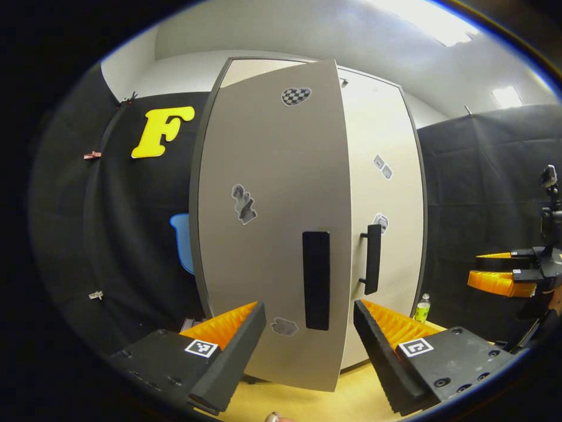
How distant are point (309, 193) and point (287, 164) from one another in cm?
5.8

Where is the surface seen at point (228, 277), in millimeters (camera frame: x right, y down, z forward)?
(-94, 127, 300)

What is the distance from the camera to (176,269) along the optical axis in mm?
794

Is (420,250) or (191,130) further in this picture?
(191,130)

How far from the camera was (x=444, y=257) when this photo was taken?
0.865 meters

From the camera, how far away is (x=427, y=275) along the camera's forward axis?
962 mm

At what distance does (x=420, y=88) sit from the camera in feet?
4.574

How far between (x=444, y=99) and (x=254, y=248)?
115.90 inches

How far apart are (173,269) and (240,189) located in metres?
0.771

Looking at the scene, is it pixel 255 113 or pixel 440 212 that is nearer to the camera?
pixel 255 113

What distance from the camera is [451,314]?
0.679 m

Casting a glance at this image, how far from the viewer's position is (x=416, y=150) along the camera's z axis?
39.0 centimetres

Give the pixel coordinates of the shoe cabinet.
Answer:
(239, 67)

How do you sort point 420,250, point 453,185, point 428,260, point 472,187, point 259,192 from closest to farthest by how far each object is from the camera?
point 259,192
point 420,250
point 472,187
point 453,185
point 428,260

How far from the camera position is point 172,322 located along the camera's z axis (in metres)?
0.732

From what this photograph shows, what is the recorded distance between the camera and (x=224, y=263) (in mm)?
304

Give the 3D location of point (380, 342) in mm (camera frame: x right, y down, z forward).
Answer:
(49, 80, 67)
